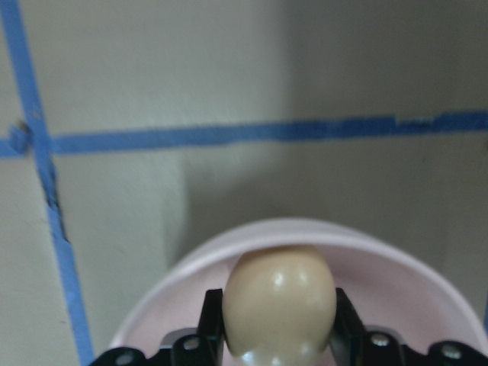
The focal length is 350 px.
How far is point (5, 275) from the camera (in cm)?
19.5
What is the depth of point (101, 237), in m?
0.19
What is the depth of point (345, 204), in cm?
18.5
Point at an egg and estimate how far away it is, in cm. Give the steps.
Location: (278, 303)
Opposite edges: (223, 305), (335, 305)
Size in the image = 335 - 223 = 112 px
Actual size: about 4.3 cm
Depth = focal length * actual size / size in the image = 350 * 4.3 / 112 = 13.4 cm
